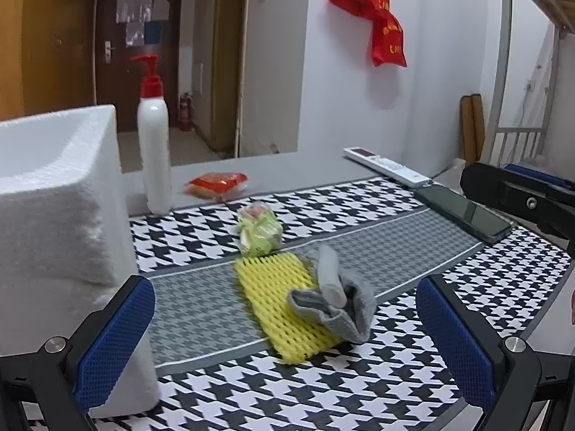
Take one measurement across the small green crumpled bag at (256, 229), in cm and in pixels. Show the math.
True span: about 4.9 cm
Edge pixels: (237, 231), (282, 227)
Span in pixels = sqrt((282 - 237)^2 + (231 - 227)^2) = 45 px
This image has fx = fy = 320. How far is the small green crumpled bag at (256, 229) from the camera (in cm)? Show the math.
Depth = focal length * true span / span in pixels = 320 * 4.9 / 45 = 34.8 cm
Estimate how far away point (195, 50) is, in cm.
328.1
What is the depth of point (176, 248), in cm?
32.4
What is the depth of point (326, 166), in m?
0.59
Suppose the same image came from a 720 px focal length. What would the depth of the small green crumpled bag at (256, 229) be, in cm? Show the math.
Depth = focal length * true span / span in pixels = 720 * 4.9 / 45 = 78.4 cm
